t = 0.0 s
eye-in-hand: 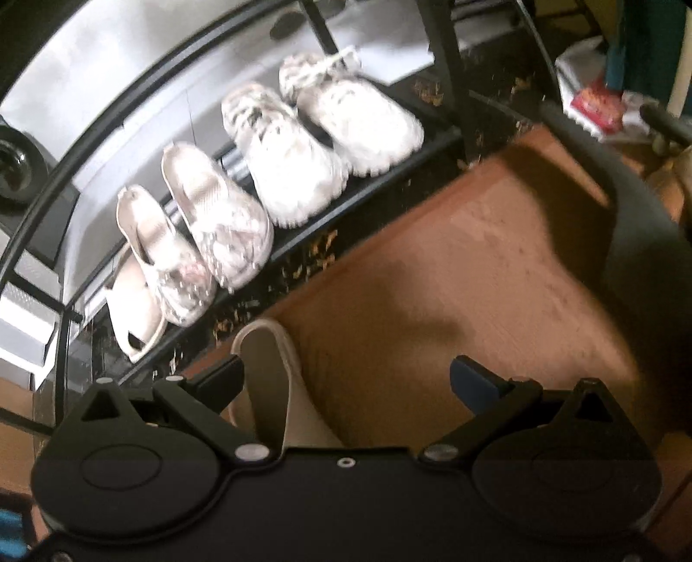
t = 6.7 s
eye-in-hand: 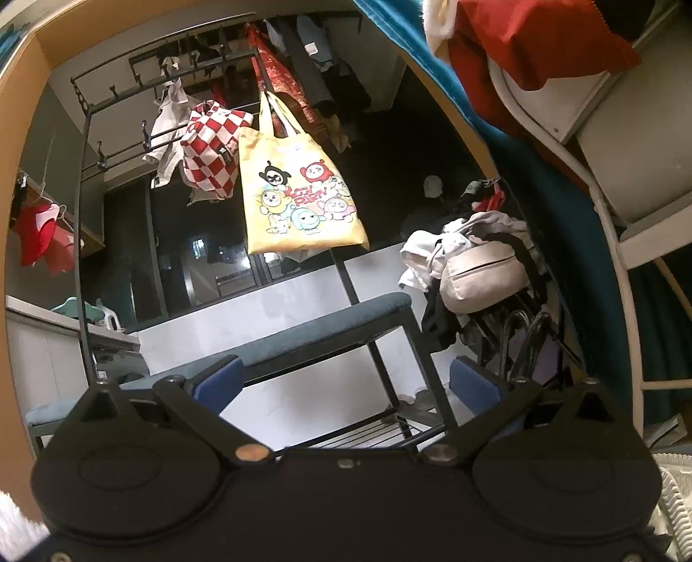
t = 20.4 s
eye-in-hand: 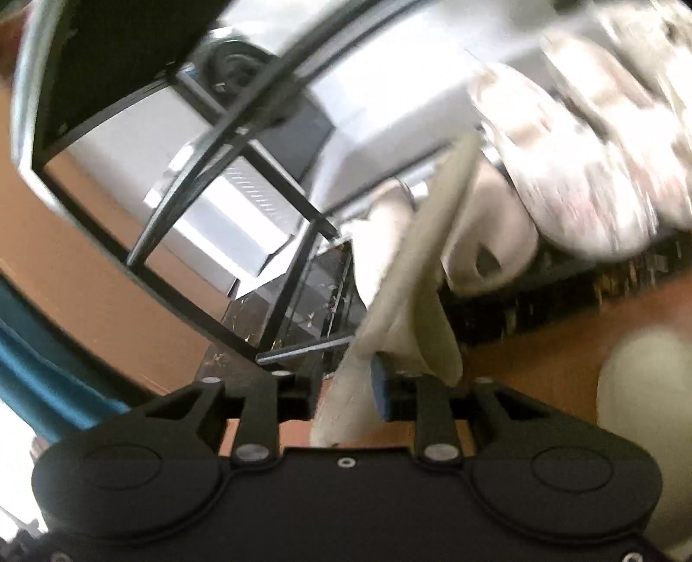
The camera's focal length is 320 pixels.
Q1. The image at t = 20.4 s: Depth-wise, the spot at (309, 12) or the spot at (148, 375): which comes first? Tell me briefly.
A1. Should be the spot at (148, 375).

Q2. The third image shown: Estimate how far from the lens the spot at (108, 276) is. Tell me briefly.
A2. Estimated at 561 mm.

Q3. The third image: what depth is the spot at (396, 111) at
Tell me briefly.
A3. 945 mm from the camera.

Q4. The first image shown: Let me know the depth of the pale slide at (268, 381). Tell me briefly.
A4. It's 308 mm away.

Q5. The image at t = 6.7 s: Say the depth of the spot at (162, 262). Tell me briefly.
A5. 2062 mm or so.

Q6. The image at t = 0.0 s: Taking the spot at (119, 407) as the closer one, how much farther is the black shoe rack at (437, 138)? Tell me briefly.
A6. Around 240 mm deeper.

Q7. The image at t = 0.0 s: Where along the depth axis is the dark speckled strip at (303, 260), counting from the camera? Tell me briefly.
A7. The dark speckled strip at (303, 260) sits about 369 mm away.

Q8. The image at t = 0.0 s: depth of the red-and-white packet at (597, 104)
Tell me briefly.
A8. It's roughly 291 mm from the lens.

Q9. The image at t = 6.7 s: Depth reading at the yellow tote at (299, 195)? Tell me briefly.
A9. That's 791 mm.

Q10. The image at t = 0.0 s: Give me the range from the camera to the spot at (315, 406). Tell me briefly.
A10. 276 mm.

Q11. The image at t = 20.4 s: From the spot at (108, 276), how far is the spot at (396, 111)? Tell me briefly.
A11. Roughly 953 mm in a straight line.

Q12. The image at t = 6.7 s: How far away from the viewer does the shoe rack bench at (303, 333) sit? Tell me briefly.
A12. Close to 464 mm.

